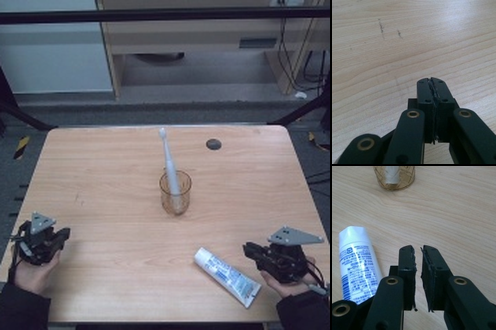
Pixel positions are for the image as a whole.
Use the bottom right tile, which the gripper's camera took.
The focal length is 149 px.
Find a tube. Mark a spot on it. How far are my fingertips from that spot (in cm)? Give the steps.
Where the fingertips would meet: at (416, 259), depth ≈ 11.2 cm
Tube: at (356, 265), depth ≈ 14.9 cm
Ahead = object depth − fingertip depth = 14.9 − 11.2 = 3.7 cm
Right of the fingertips ≈ -5.8 cm
Down from the fingertips ≈ 0.9 cm
Straight-line distance = √(ahead² + right² + down²) = √(3.7² + (-5.8)² + 0.9²) = 6.9 cm
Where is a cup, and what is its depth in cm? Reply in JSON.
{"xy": [394, 178], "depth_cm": 25.4}
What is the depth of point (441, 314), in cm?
14.7
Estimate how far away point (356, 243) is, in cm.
16.3
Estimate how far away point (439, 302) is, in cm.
7.8
